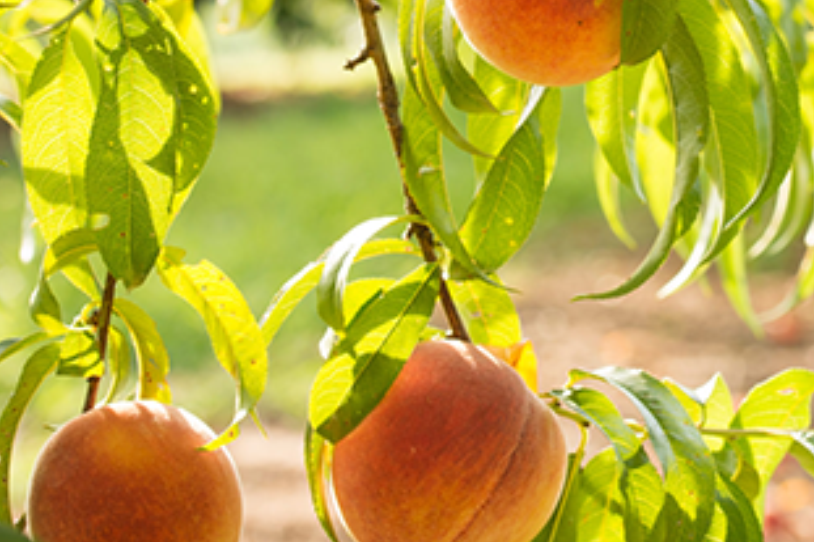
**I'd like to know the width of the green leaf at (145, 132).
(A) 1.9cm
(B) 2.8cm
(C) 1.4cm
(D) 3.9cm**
D

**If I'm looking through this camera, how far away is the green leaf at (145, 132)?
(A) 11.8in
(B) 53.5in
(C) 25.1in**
C

